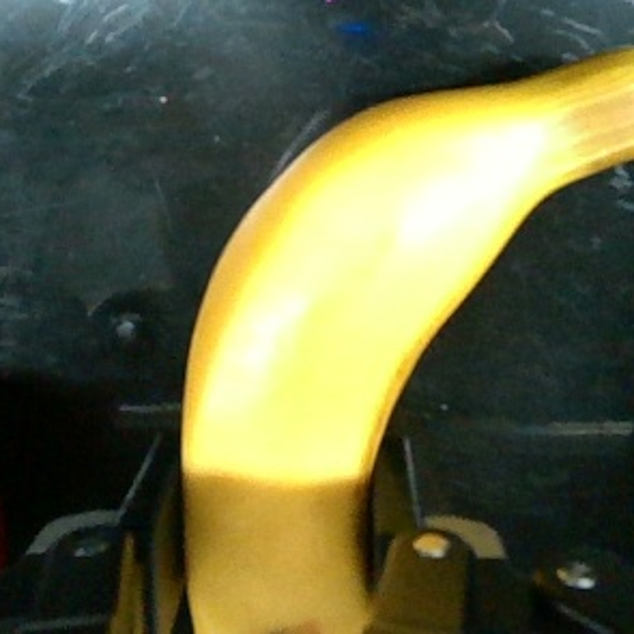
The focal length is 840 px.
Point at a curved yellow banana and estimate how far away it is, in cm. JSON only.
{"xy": [372, 239], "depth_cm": 12.4}
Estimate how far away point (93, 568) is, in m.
0.11
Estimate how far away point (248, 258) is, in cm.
13.1
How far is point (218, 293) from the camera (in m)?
0.14
